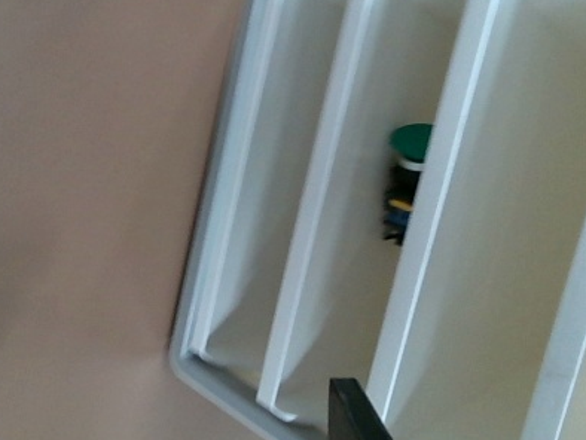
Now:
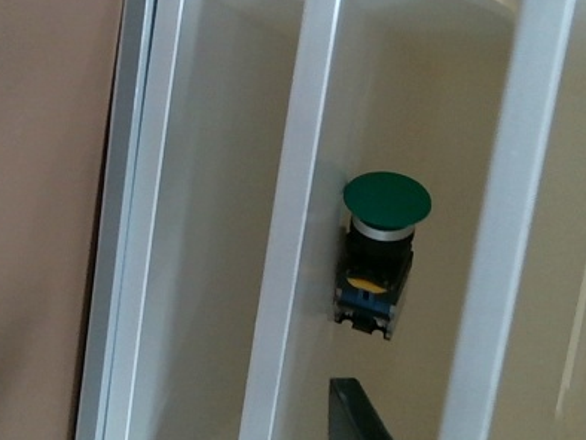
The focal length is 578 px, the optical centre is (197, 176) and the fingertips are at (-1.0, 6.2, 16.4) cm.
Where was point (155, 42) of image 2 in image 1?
[261, 26]
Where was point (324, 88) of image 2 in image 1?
[354, 63]
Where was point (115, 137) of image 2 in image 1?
[226, 93]
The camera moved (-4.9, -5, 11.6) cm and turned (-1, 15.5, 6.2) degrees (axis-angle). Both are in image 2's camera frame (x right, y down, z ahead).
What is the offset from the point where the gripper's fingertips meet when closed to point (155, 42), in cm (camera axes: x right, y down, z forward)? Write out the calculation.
Match in image 1: (261, 26)
Lens distortion: small
With the camera's turn undone = (261, 26) rotated by (1, -15.5, -6.2) degrees = (86, 16)
Shift in x = 86 − 155 = -69 px
Pixels from centre = 86 − 197 = -111 px
Depth = (focal length × move right − pixels from centre × move ahead) ÷ shift = (578 × (-4.9) − (-111) × 11.6) ÷ (-69) = (-2832.2 − (-1287.6)) ÷ (-69) = -1544.6 ÷ (-69) = 22.4 cm
Right of the camera = (x − centre x) × depth ÷ focal length = (155 − 197) × 22.4 ÷ 578 = -1.6 cm
Down from the camera = (y − centre y) × depth ÷ focal length = (42 − 176) × 22.4 ÷ 578 = -5.2 cm
Offset = (right, down, depth) − fingertips = (-1.6, -5.2, 22.4) − (-1.0, 6.2, 16.4) = (-0.6, -11.4, 6.0) cm
Between the fingers? no
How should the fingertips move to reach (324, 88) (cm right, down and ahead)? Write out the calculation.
Match in image 1: (354, 63)
Lens distortion: small
With the camera's turn undone = (354, 63) rotated by (1, -15.5, -6.2) degrees = (181, 49)
Shift in x = 181 − 324 = -143 px
Pixels from centre = 181 − 197 = -16 px
Depth = (focal length × move right − pixels from centre × move ahead) ÷ shift = (578 × (-4.9) − (-16) × 11.6) ÷ (-143) = (-2832.2 − (-185.6)) ÷ (-143) = -2646.6 ÷ (-143) = 18.5 cm
Right of the camera = (x − centre x) × depth ÷ focal length = (324 − 197) × 18.5 ÷ 578 = 4.1 cm
Down from the camera = (y − centre y) × depth ÷ focal length = (88 − 176) × 18.5 ÷ 578 = -2.8 cm
Offset = (right, down, depth) − fingertips = (4.1, -2.8, 18.5) − (-1.0, 6.2, 16.4) = (5.1, -9.0, 2.1) cm
Between the fingers? no
